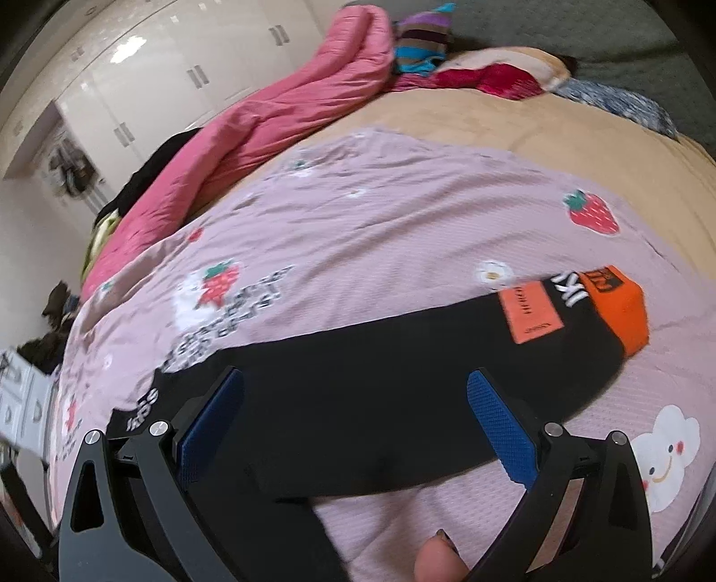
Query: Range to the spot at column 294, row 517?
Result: 5.7 in.
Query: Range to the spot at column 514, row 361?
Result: 6.7 in.
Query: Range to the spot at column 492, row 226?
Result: 9.6 in.
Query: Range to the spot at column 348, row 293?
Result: 10.4 in.
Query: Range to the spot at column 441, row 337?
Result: 8.0 in.
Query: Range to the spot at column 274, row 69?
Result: 69.1 in.
